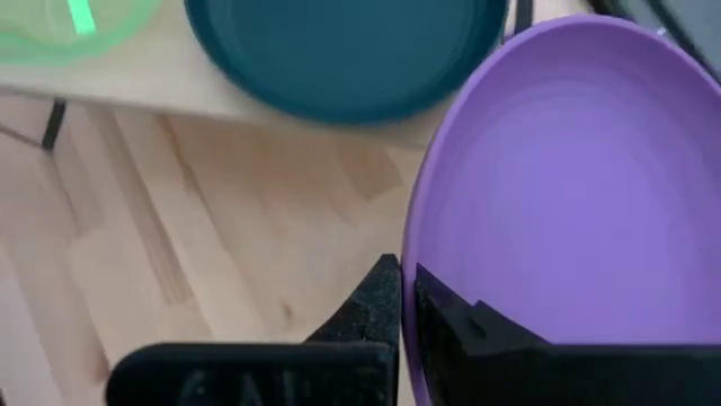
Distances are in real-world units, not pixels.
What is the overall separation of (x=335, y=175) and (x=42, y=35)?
0.239 meters

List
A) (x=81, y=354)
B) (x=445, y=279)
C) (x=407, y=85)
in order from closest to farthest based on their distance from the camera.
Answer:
(x=445, y=279) → (x=407, y=85) → (x=81, y=354)

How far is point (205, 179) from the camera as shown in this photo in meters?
0.363

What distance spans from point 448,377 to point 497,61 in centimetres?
9.6

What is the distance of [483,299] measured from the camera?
0.423 feet

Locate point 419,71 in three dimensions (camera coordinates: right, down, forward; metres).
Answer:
(0.035, -0.080, 0.220)

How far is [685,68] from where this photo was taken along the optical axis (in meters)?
0.144

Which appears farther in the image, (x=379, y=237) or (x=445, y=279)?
(x=379, y=237)

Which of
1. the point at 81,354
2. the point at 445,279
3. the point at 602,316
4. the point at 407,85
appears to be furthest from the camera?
the point at 81,354

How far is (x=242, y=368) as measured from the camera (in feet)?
0.118

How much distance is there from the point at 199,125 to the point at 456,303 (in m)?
0.366

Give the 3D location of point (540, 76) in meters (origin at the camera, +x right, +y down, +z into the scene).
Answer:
(0.066, -0.048, 0.134)

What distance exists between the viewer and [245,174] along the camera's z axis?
1.202 feet

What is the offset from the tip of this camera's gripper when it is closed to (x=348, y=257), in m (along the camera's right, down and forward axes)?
(-0.023, 0.033, 0.249)

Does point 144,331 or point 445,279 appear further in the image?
point 144,331

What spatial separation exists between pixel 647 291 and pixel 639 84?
0.282 feet

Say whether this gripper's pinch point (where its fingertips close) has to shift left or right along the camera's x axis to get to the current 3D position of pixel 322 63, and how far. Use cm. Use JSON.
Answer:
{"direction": "left", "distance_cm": 3.3}

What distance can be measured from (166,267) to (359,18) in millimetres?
281

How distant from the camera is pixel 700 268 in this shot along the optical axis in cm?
15.7

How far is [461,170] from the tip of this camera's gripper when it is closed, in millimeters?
43

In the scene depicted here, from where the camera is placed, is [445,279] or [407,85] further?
[407,85]

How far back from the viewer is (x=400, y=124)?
234 millimetres

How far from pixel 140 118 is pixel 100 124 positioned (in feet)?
0.127

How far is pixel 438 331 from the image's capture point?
7.0 centimetres

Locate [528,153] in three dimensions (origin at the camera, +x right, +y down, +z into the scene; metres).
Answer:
(0.064, -0.019, 0.138)

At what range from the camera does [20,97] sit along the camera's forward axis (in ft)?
1.195

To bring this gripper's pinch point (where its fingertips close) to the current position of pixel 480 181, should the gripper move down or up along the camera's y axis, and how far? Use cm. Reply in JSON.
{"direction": "up", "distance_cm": 2.7}
